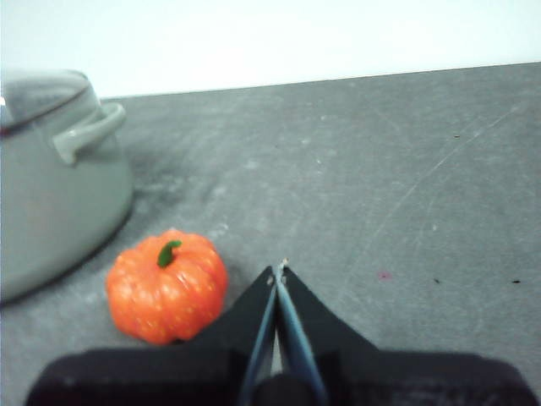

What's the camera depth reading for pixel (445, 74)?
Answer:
26.1 inches
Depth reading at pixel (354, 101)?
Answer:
24.2 inches
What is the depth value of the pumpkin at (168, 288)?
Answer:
9.7 inches
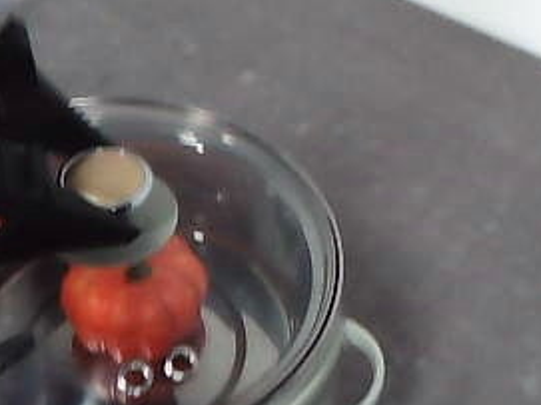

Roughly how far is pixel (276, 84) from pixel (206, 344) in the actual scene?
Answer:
11.6 inches
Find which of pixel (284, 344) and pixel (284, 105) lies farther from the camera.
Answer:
Pixel (284, 105)
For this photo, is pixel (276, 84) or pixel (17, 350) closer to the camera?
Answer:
Pixel (17, 350)
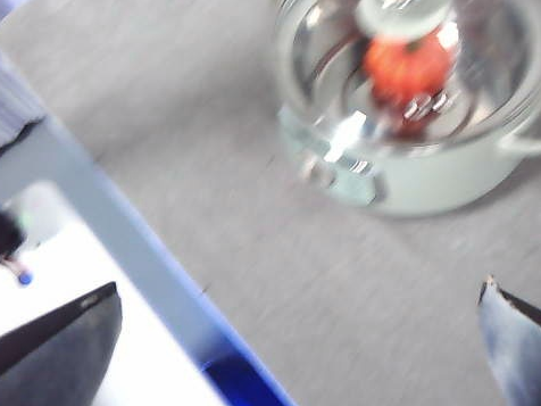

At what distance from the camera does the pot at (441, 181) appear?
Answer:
16.4 inches
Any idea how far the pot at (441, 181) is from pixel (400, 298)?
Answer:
4.8 inches
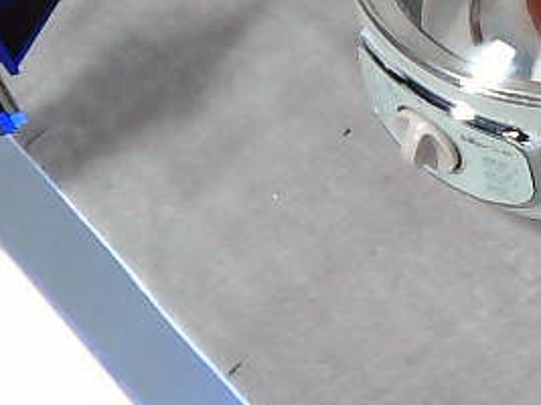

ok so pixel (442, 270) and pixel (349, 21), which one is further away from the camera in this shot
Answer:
Pixel (349, 21)
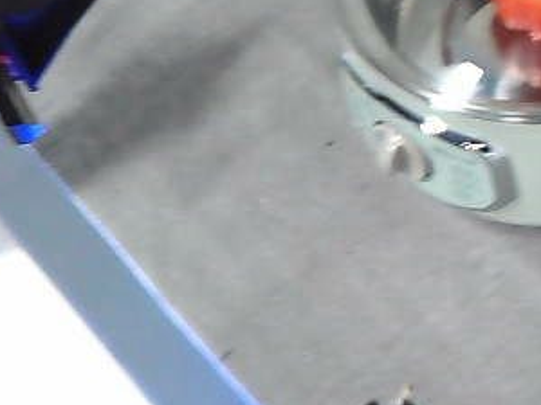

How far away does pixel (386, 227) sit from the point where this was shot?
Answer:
20.5 inches
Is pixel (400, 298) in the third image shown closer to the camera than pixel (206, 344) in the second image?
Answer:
Yes
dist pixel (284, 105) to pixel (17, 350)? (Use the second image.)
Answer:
26.3 inches
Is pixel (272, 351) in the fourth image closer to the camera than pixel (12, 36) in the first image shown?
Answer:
Yes
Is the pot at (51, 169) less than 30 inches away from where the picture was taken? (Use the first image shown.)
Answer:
Yes
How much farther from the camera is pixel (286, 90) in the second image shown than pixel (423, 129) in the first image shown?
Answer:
11.9 inches
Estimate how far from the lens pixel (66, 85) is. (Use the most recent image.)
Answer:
26.0 inches
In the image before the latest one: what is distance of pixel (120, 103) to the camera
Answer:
24.7 inches
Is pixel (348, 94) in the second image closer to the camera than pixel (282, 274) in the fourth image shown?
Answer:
No
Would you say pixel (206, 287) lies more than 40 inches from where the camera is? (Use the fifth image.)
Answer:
No
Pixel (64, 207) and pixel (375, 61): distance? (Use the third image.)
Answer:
15.2 inches
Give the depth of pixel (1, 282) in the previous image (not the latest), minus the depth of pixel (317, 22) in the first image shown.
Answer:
-4.0 inches
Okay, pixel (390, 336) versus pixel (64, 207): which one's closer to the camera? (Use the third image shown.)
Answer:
Pixel (390, 336)
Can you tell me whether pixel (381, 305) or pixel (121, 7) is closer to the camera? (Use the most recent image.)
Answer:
Pixel (381, 305)
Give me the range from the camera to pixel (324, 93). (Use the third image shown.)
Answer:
21.2 inches
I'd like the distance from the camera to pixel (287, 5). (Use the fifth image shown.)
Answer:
24.8 inches
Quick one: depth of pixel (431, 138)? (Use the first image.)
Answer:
18.5 inches
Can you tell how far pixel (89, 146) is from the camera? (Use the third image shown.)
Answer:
25.2 inches
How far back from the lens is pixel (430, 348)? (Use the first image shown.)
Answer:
9.3 inches
